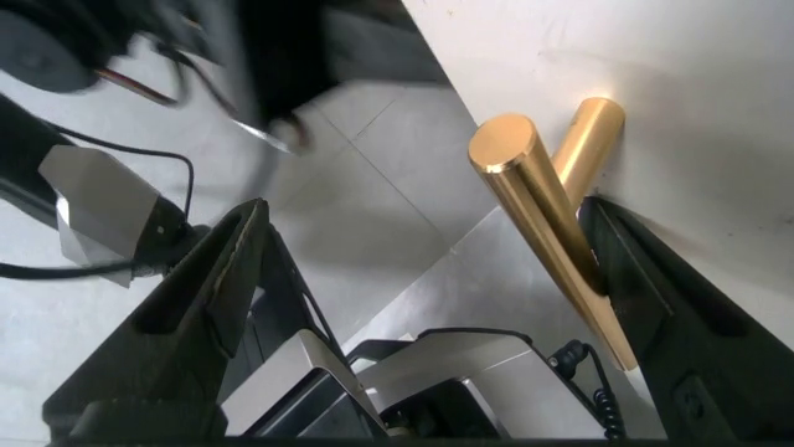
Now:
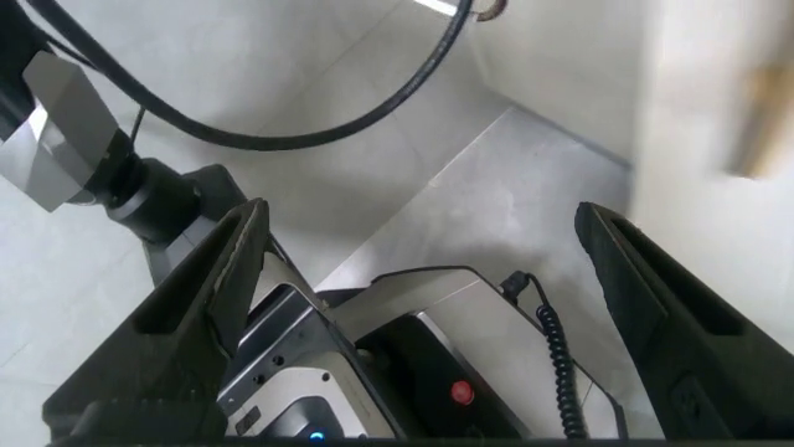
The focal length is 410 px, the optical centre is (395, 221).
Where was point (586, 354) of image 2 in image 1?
out of view
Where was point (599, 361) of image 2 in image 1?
out of view
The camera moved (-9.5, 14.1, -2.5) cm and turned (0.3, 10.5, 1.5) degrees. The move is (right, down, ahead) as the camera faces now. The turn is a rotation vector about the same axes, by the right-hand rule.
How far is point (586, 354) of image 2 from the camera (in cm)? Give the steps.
Same point in image 1: out of view, so can't triangulate
Depth by eye ≈ 66.4 cm
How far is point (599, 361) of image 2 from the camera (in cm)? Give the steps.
Same point in image 1: out of view, so can't triangulate
Depth by eye ≈ 65.0 cm
